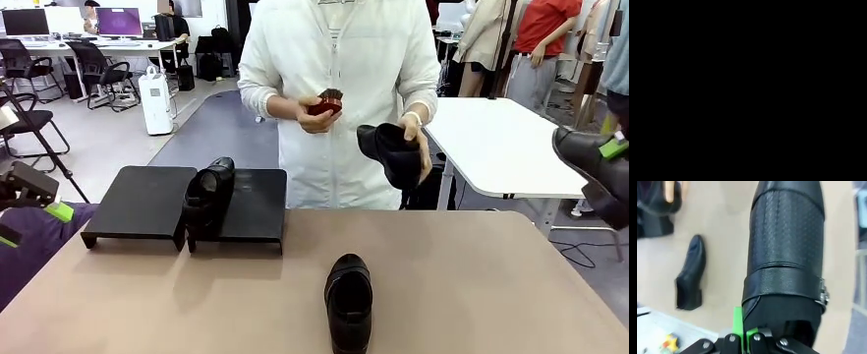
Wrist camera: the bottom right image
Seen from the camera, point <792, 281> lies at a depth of 0.12 m.
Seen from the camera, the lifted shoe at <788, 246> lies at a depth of 0.13 m.
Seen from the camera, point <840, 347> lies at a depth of 0.42 m.
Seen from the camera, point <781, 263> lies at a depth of 0.13 m.
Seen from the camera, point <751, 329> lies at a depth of 0.12 m.
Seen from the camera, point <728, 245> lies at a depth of 0.55 m.
